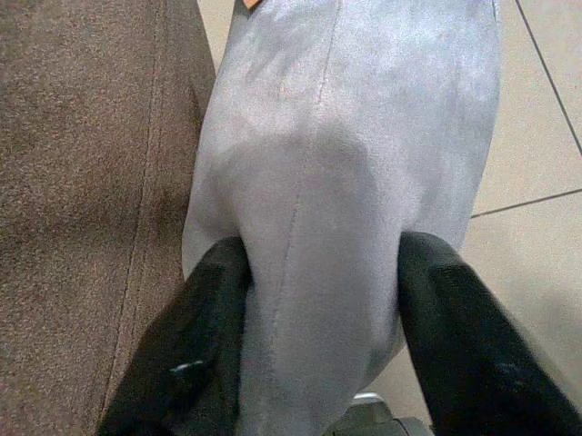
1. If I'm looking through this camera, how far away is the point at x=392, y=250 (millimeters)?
82
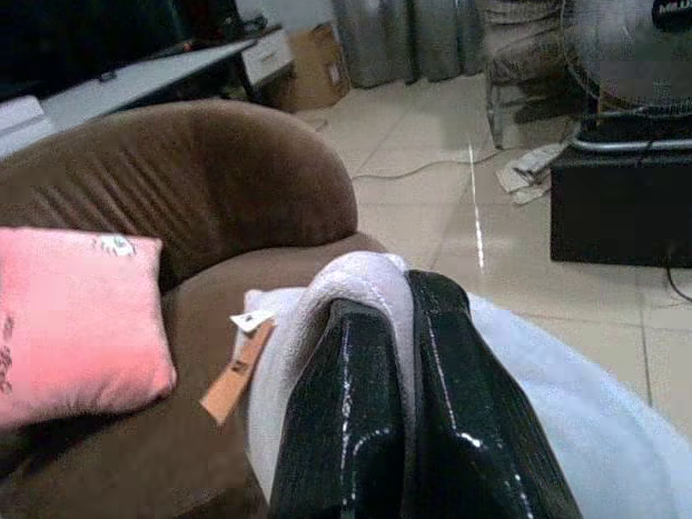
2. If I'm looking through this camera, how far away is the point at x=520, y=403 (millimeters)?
64
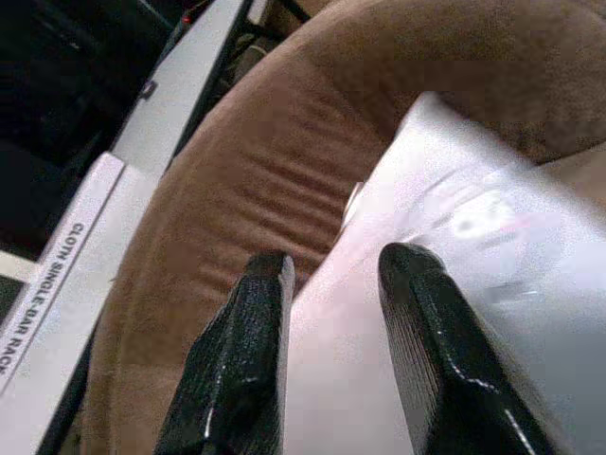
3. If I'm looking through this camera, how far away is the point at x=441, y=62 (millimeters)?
449
